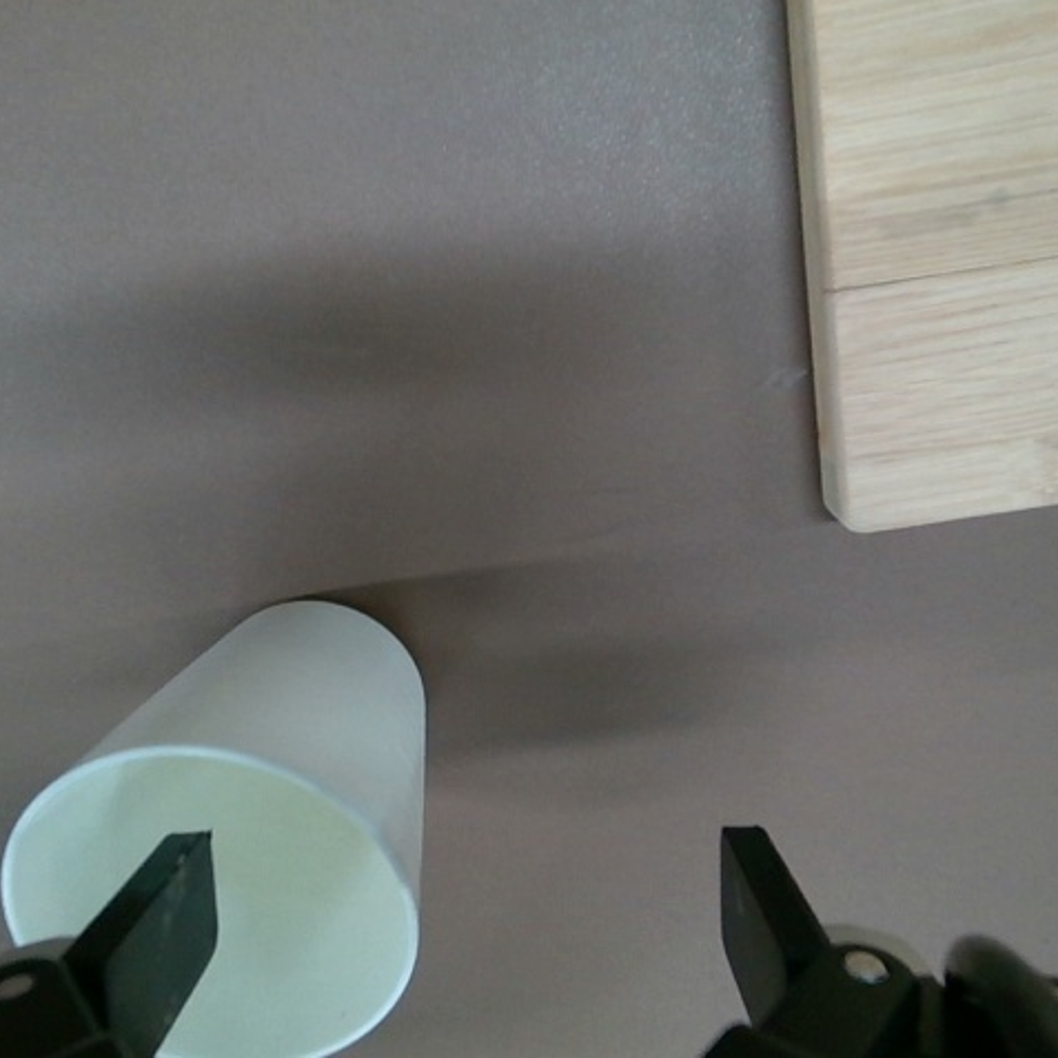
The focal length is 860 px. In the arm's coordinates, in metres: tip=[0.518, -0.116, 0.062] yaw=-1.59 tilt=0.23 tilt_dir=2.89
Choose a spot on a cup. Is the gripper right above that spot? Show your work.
Cup: at (285, 746)
Going straight down, the gripper lands at: (493, 671)
Gap right in the image ≈ -0.031 m
Gap up in the image ≈ 0.024 m, after correcting for the viewing angle (in raw pixels, the point is below the landing spot)
Image right, in the arm's axes = (cos(yaw), sin(yaw)) = (cos(-1.59), sin(-1.59)) = (-0.019, -1.000)
Image up, in the arm's axes = (-sin(yaw), cos(yaw)) = (1.000, -0.019)
Move = gap right * image right + gap up * image up = -0.031 * (-0.019, -1.000) + 0.024 * (1.000, -0.019) = (0.025, 0.031) m
Target = tip + move = (0.518, -0.116) + (0.025, 0.031) = (0.543, -0.085) m
Distance to move = sqrt(0.025^2 + 0.031^2) = 0.040 m
Lined up (within 0.02 m)? 0.040 >= 0.02, so no
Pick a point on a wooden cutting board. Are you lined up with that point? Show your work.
Wooden cutting board: at (1003, 369)
Going straight down, the gripper lands at: (493, 671)
Gap right in the image ≈ 0.112 m
Gap up in the image ≈ 0.081 m
Image right, in the arm's axes = (cos(yaw), sin(yaw)) = (cos(-1.59), sin(-1.59)) = (-0.019, -1.000)
Image up, in the arm's axes = (-sin(yaw), cos(yaw)) = (1.000, -0.019)
Move = gap right * image right + gap up * image up = 0.112 * (-0.019, -1.000) + 0.081 * (1.000, -0.019) = (0.079, -0.114) m
Target = tip + move = (0.518, -0.116) + (0.079, -0.114) = (0.597, -0.230) m
Distance to move = sqrt(0.079^2 + (-0.114)^2) = 0.139 m
Lined up (within 0.02 m)? 0.139 >= 0.02, so no
